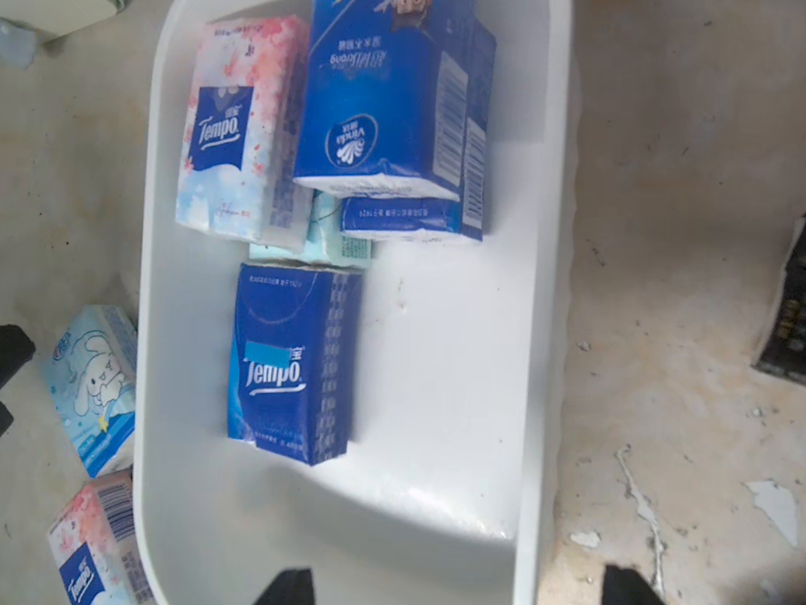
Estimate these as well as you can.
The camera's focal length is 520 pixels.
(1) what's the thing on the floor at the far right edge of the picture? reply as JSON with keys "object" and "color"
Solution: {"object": "packet", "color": "black"}
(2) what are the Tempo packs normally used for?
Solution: They hold paper tissues for wiping the nose, hands or face.
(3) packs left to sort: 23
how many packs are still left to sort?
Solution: 23 packs
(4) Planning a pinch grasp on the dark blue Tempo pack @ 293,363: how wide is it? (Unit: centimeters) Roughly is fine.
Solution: approx. 5 cm
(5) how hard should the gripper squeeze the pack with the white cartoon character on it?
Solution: gently, it's soft and crushes easily
